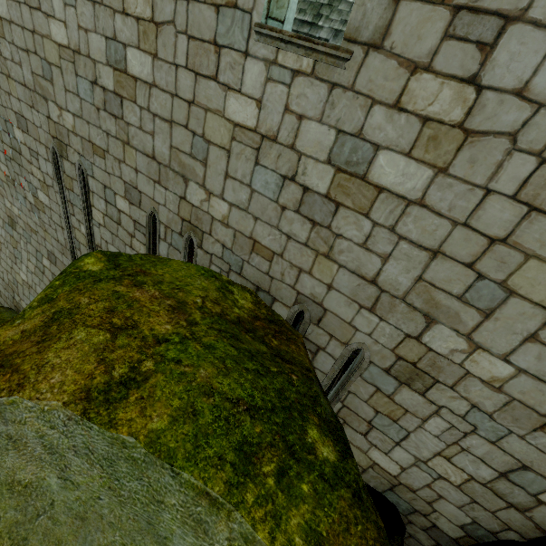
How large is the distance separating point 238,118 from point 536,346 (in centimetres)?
403

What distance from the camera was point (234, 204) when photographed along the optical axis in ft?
13.7

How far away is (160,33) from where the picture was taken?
3670mm

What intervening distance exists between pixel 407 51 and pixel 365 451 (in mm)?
5344

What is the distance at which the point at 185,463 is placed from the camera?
70.4 inches

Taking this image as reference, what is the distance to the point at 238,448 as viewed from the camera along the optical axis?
1926 millimetres

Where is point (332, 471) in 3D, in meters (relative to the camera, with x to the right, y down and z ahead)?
(0.41, 1.37, 2.03)

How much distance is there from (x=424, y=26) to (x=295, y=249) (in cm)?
248

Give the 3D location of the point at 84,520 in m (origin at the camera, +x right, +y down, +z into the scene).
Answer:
(-1.30, 1.71, 2.01)

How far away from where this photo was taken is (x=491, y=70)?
225 centimetres

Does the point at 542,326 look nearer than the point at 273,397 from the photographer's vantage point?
No

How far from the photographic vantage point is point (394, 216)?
10.0 ft

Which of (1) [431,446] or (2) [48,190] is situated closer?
(1) [431,446]

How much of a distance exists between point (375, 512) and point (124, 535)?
170 cm

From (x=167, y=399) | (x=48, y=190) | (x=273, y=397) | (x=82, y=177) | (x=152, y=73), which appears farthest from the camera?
(x=48, y=190)

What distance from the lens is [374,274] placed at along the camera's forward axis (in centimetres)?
346

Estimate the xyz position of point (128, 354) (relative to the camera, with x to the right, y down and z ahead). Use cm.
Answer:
(-109, 61, 217)

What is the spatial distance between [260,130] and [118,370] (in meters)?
2.96

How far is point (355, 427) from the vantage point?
15.4 ft

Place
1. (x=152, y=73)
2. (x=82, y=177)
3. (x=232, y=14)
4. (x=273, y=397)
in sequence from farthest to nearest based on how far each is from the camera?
(x=82, y=177) > (x=152, y=73) > (x=232, y=14) > (x=273, y=397)

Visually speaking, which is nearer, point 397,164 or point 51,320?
point 51,320

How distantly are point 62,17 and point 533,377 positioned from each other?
8.03m

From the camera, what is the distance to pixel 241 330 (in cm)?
310
